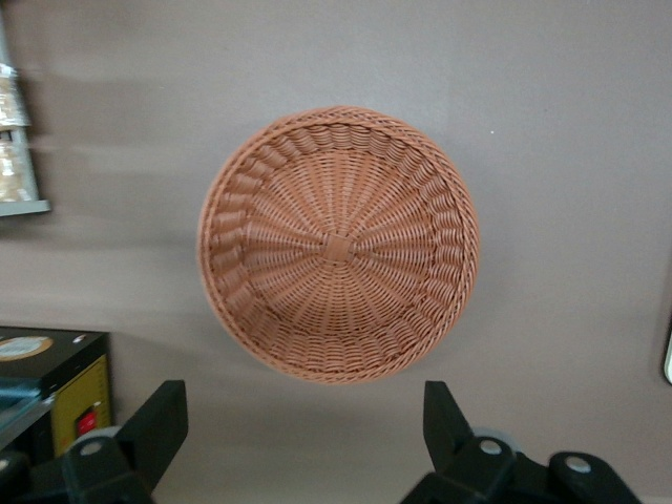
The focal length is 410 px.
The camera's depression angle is 79°.
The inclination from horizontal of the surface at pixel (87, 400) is 89°.
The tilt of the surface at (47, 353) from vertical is 0°.
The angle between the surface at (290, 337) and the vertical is 34°.
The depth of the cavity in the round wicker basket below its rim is 4.3 cm.
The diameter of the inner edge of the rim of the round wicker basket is 27.2 cm.
